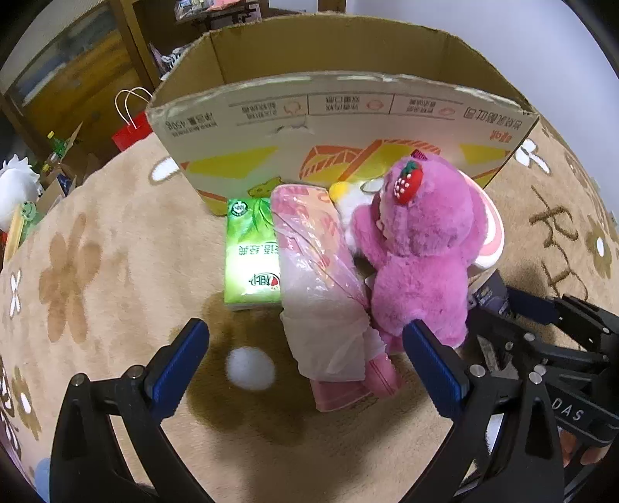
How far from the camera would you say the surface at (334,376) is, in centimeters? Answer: About 10.9 cm.
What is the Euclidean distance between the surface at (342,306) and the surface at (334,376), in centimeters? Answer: About 3.7 cm.
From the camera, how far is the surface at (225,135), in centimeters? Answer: About 10.5 cm.
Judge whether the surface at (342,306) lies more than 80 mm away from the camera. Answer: Yes.
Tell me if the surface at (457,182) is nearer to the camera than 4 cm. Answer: No.
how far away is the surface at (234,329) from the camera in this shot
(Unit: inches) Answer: About 6.0 in.
